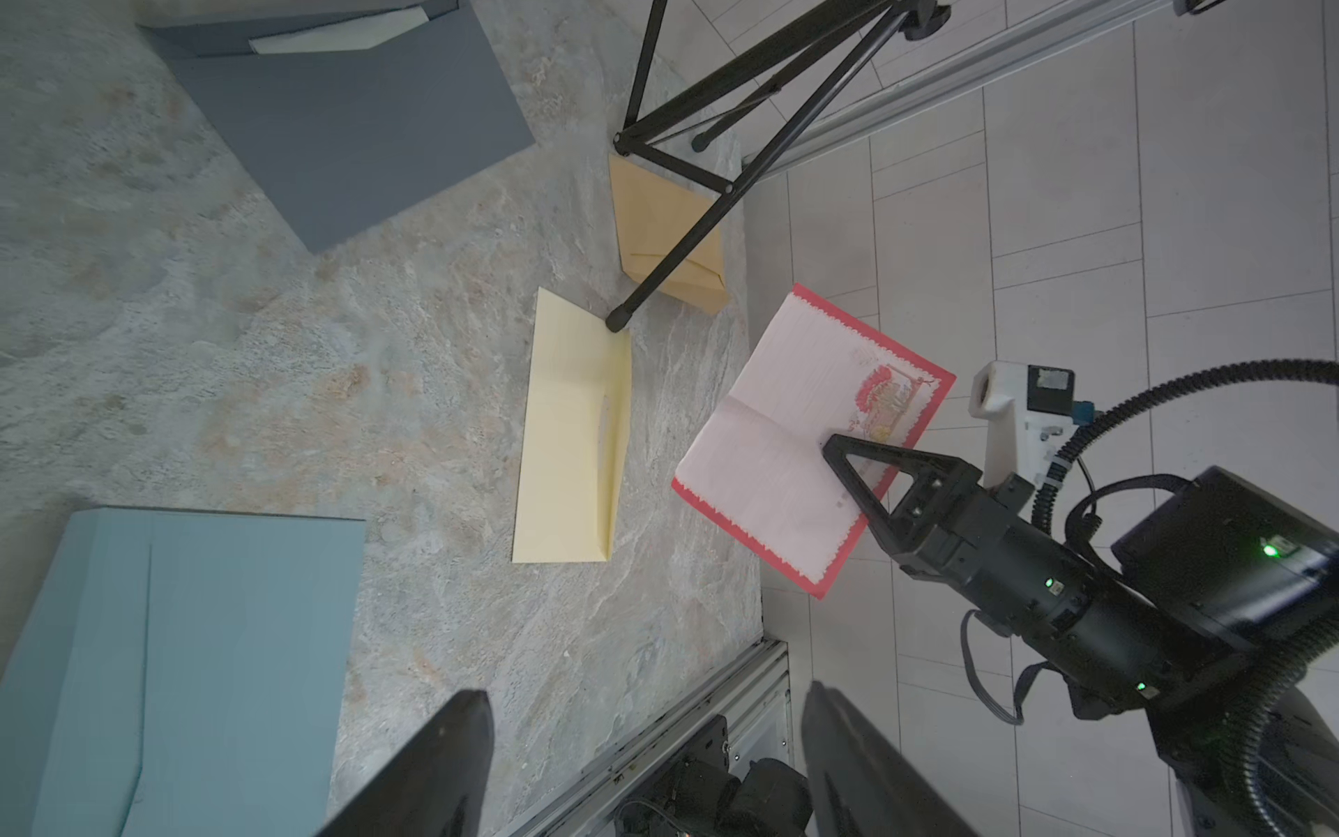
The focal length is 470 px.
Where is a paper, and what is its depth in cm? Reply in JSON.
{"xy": [579, 405], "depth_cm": 43.0}
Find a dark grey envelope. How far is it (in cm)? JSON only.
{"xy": [356, 132], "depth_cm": 29.4}
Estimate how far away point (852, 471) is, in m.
0.323
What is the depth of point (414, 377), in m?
0.317
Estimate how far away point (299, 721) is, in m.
0.260
